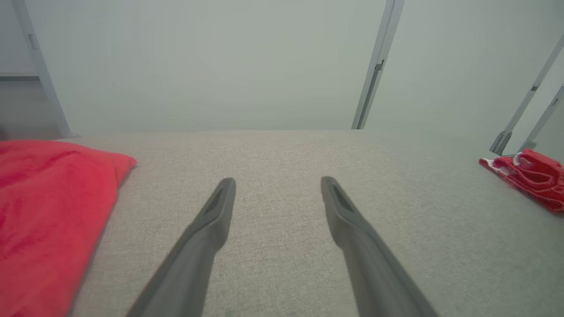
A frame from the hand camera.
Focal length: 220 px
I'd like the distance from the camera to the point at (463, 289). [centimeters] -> 19.0 centimeters
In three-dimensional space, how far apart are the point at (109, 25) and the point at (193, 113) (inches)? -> 11.5 inches
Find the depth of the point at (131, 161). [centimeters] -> 27.4 centimeters
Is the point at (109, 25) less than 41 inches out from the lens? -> yes
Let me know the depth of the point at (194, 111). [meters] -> 0.683 meters
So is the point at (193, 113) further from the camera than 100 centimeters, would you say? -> no
